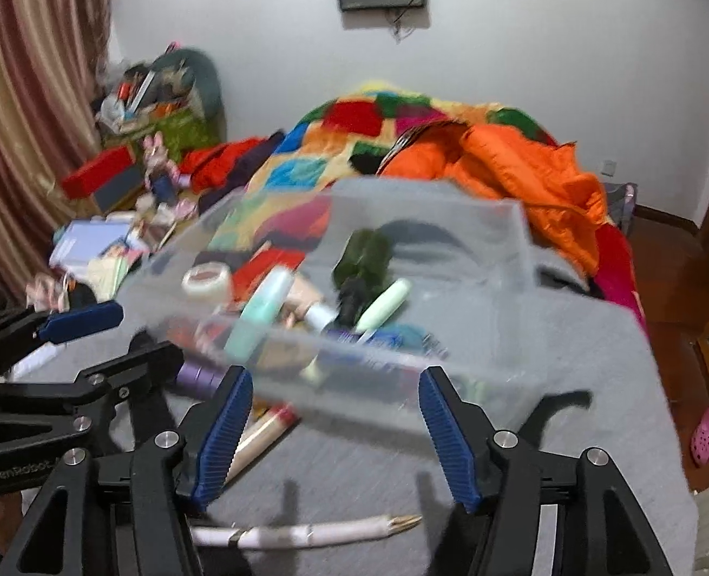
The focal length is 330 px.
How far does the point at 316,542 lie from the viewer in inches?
4.89

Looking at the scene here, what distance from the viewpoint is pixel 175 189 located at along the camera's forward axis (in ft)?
3.497

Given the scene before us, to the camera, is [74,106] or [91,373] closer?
[91,373]

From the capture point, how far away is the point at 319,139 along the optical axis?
731 millimetres

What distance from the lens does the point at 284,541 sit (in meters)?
0.123

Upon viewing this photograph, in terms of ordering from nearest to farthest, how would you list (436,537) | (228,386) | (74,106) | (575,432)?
(228,386)
(436,537)
(575,432)
(74,106)

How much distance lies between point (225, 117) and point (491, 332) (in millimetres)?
1972

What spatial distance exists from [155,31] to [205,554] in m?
2.311

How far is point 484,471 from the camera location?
67mm

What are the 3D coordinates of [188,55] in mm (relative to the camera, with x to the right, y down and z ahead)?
(-886, -1290, 1342)

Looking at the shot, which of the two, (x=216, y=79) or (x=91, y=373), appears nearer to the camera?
(x=91, y=373)

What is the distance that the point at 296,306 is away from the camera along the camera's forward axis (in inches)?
9.72

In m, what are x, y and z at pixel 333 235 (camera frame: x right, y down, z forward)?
(-0.019, -0.047, 0.294)

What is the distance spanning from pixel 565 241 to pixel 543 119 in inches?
56.32

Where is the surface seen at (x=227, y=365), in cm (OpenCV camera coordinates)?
(-7.9, 4.8, 19.5)

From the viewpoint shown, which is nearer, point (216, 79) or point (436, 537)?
point (436, 537)

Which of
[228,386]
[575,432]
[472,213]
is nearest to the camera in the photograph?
[228,386]

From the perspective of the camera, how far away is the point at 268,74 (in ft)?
4.832

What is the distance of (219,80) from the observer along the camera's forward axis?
1514 mm

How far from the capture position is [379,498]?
0.148 m

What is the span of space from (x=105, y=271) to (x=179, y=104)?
127.4cm

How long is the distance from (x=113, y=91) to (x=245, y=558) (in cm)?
229.3

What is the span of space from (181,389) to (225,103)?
1914mm
